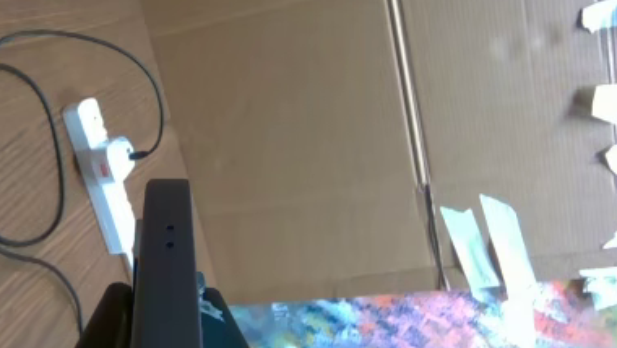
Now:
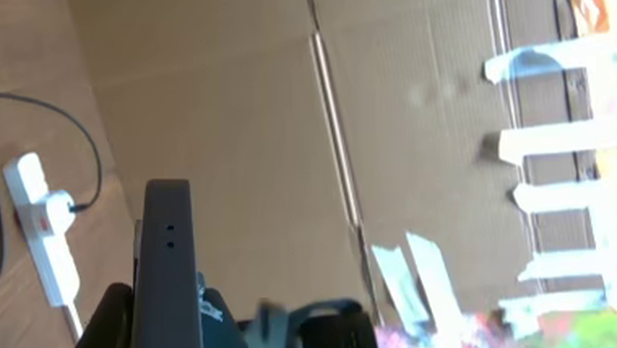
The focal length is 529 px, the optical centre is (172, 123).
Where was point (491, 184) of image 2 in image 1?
[580, 144]
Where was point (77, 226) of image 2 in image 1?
[135, 175]
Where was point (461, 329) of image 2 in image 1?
[535, 297]
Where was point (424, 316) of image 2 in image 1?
[494, 282]
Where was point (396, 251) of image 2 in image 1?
[467, 213]
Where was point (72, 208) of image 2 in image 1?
[132, 156]
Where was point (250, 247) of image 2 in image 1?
[309, 205]
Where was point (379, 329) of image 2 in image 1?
[442, 293]
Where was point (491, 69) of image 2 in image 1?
[589, 17]
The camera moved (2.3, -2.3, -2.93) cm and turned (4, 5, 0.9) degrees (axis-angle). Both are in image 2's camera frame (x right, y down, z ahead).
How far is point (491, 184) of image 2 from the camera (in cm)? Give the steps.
Match in image 1: (580, 144)
Lens distortion: too large to triangulate
Estimated depth: about 95.0 cm
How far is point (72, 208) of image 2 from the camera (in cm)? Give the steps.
Match in image 1: (132, 156)
Lens distortion: small
With the camera's turn undone = (132, 156) rotated by (-4, -5, -0.9) degrees = (86, 195)
Parallax in x = 86 - 72 = 14 px
Pixels from centre = 86 - 172 = -86 px
Depth = (focal length * move right - pixels from centre * move ahead) / parallax = (529 * 2.3 - (-86) * (-2.93)) / 14 = (1216.7 - 251.98) / 14 = 964.72 / 14 = 68.9 cm
